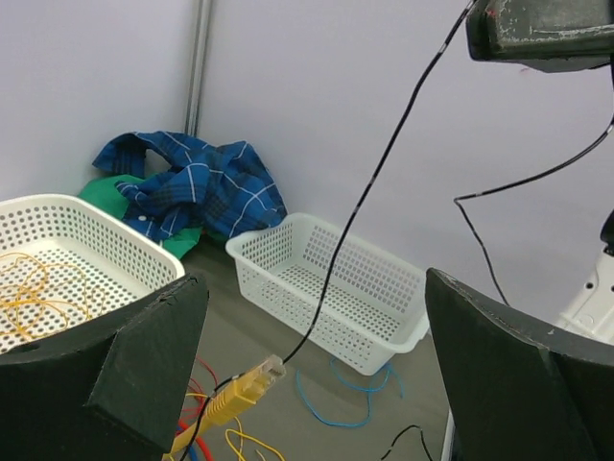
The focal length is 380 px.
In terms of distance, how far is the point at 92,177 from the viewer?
2.350 feet

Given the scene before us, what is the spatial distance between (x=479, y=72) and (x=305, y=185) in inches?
15.29

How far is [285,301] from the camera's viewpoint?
605mm

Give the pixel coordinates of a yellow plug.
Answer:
(241, 385)

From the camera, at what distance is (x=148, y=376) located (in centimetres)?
9.8

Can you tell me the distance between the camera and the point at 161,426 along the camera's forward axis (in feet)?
0.350

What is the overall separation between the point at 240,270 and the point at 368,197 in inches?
11.60

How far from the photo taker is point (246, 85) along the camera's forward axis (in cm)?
79.8

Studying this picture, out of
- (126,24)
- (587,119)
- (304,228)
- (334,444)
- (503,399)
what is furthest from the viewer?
(304,228)

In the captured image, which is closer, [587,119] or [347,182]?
[587,119]

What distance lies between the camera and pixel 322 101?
734mm

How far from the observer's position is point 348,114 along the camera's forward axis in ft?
2.358

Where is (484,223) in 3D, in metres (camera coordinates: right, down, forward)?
(0.308, -0.014, 0.667)

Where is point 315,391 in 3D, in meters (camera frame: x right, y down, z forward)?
(0.005, 0.233, 0.543)

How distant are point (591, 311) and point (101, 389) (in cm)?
45.3

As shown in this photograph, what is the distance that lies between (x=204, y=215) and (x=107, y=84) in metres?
0.290

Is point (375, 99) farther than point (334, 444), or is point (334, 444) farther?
point (375, 99)

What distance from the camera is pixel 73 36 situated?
23.01 inches
